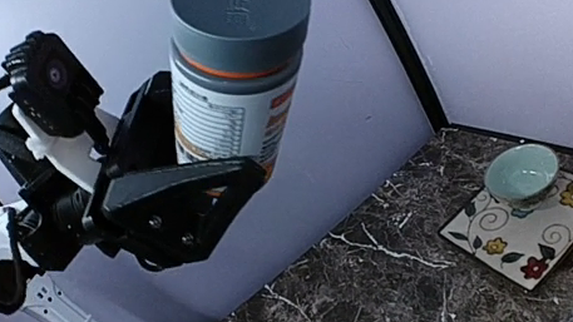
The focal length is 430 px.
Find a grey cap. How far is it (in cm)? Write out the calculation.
Position in the image: (240, 5)
Edge pixels: (173, 15), (309, 15)
Span in the image = 309 − 173 = 136 px
Physical span ≈ 4.3 cm
Distance from the camera = focal length × physical span ÷ span in the image = 430 × 4.3 ÷ 136 = 13.6 cm
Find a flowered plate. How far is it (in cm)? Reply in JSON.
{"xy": [522, 243], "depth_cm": 53.0}
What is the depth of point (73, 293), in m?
0.705
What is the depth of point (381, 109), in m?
0.899
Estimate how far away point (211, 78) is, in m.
0.135
